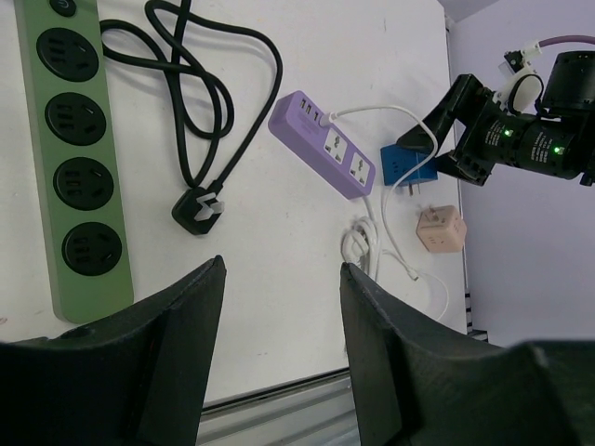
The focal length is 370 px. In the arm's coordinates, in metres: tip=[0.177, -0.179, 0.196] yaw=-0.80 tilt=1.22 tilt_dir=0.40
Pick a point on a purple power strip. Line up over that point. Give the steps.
Purple power strip: at (323, 148)
Where the gripper would land: (132, 276)
Gap right in the picture ~ 0.196 m
Gap up in the picture ~ 0.153 m
Picture right, in the arm's axes = (cos(yaw), sin(yaw)) = (cos(-0.80), sin(-0.80)) = (0.697, -0.717)
Picture up, in the arm's axes = (-sin(yaw), cos(yaw)) = (0.717, 0.697)
Move = gap right * picture right + gap up * picture up = 0.196 * (0.697, -0.717) + 0.153 * (0.717, 0.697) = (0.246, -0.034) m
Goal = tip + move = (0.177, -0.179) + (0.246, -0.034) = (0.423, -0.213) m
Distance to move = sqrt(0.246**2 + (-0.034)**2) = 0.248 m
Already lined up (within 0.02 m)? 0.248 >= 0.02, so no
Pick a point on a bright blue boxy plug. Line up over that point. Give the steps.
Bright blue boxy plug: at (400, 160)
Where the gripper would land: (132, 276)
Gap right in the picture ~ 0.360 m
Gap up in the picture ~ 0.183 m
Picture right, in the arm's axes = (cos(yaw), sin(yaw)) = (cos(-0.80), sin(-0.80)) = (0.697, -0.717)
Picture up, in the arm's axes = (-sin(yaw), cos(yaw)) = (0.717, 0.697)
Move = gap right * picture right + gap up * picture up = 0.360 * (0.697, -0.717) + 0.183 * (0.717, 0.697) = (0.382, -0.131) m
Goal = tip + move = (0.177, -0.179) + (0.382, -0.131) = (0.559, -0.310) m
Distance to move = sqrt(0.382**2 + (-0.131)**2) = 0.404 m
Already lined up (within 0.02 m)? 0.404 >= 0.02, so no
